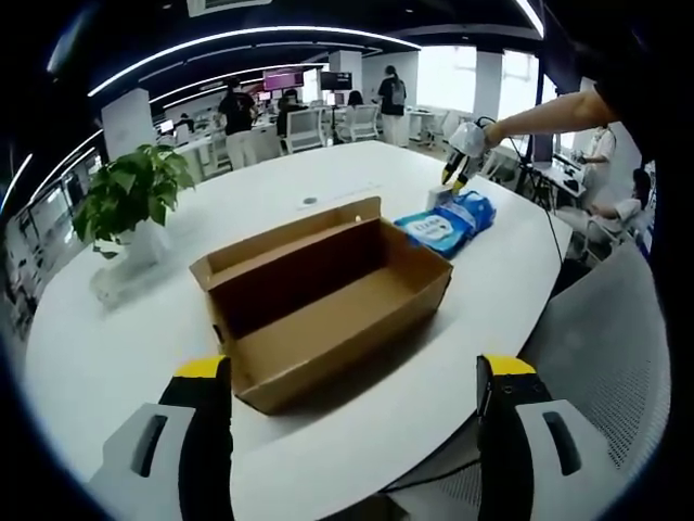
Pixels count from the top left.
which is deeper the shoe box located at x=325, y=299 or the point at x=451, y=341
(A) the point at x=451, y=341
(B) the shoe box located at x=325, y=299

B

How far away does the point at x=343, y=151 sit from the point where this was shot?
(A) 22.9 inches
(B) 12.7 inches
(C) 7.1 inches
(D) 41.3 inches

D

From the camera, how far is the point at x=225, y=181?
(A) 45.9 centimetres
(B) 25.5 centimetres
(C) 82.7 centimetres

C

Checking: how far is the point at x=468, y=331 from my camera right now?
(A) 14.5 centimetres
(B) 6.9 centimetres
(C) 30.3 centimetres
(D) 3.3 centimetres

C

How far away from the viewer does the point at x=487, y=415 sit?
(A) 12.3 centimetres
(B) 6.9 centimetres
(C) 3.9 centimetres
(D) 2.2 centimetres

B

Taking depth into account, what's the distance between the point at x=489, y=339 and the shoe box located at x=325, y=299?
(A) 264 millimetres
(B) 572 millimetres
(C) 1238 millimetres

A

